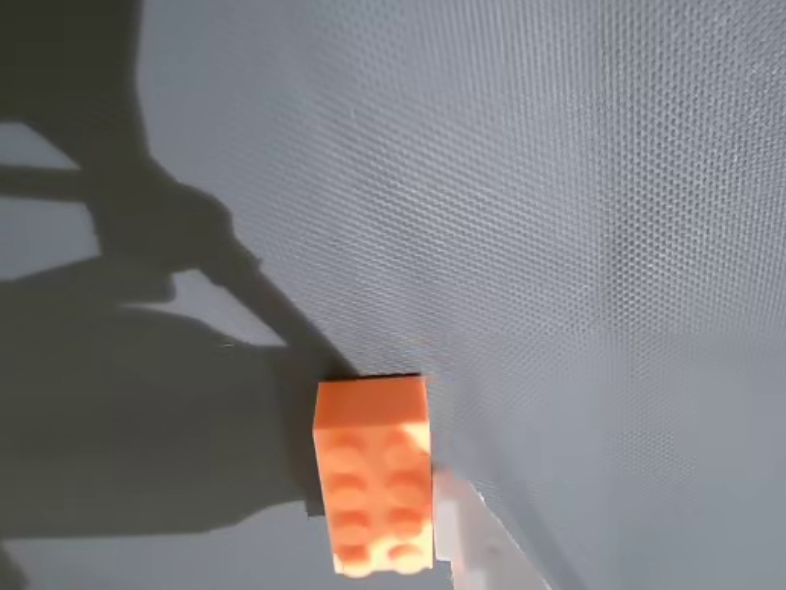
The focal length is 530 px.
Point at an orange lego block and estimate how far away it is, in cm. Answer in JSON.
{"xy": [372, 439], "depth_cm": 9.5}
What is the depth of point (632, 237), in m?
0.094
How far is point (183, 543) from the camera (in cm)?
12.4
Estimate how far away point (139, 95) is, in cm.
8.1
